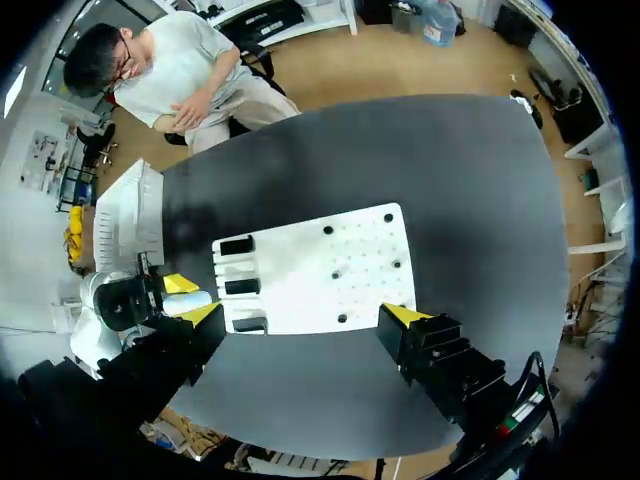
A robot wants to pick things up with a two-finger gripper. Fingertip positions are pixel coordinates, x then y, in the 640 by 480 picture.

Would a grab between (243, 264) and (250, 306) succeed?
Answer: Yes

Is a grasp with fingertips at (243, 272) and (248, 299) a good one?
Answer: Yes

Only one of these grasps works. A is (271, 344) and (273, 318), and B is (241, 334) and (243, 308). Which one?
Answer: B

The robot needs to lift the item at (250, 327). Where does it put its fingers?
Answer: [[252, 309], [252, 336]]

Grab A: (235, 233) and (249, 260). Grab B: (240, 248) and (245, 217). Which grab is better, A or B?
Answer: A

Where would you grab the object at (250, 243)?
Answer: [[241, 233], [244, 260]]

